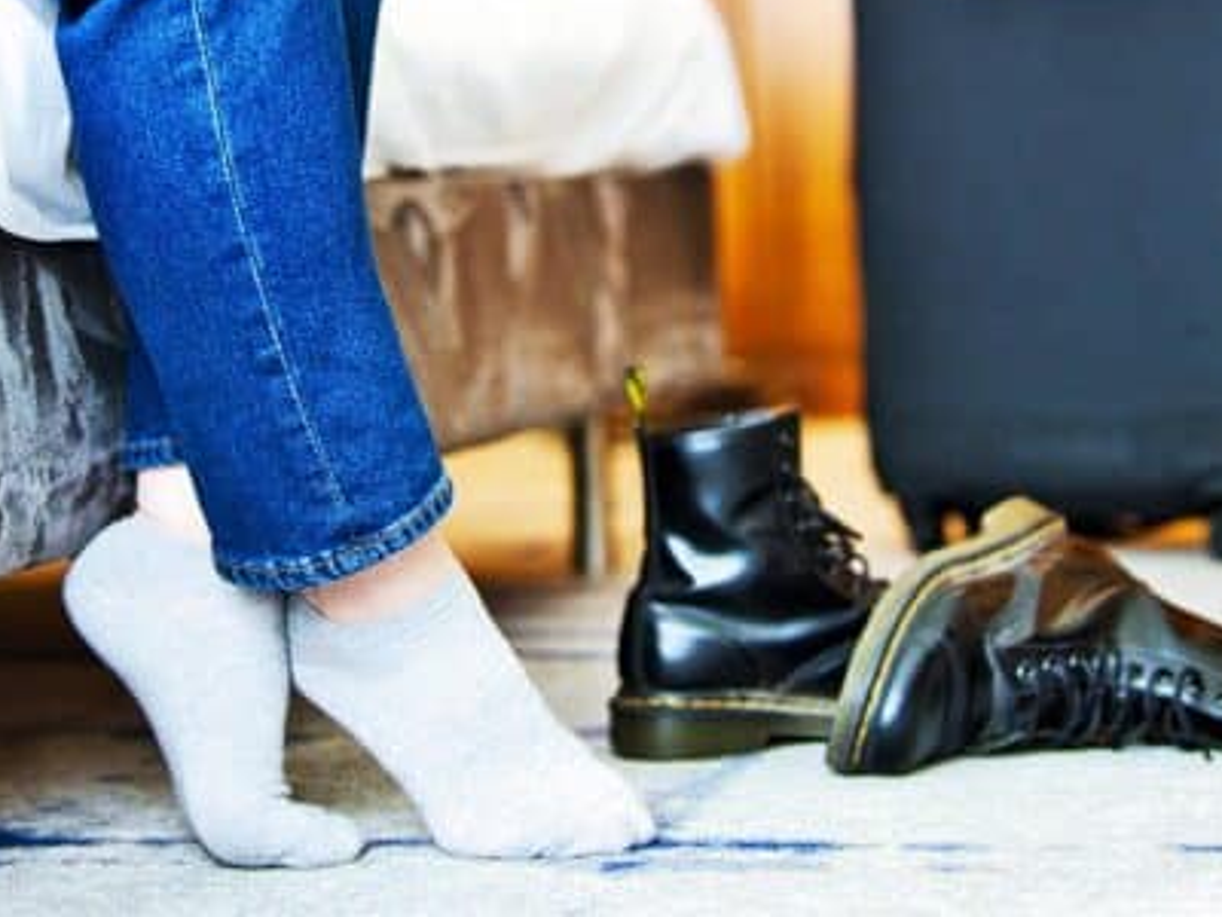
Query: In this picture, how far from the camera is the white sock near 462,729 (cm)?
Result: 219 cm
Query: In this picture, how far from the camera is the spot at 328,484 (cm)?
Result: 208 cm
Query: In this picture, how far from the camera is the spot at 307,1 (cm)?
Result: 211 cm
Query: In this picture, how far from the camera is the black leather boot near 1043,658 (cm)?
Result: 241 cm
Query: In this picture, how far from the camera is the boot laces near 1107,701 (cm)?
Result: 240 cm
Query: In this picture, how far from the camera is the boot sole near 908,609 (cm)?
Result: 239 cm
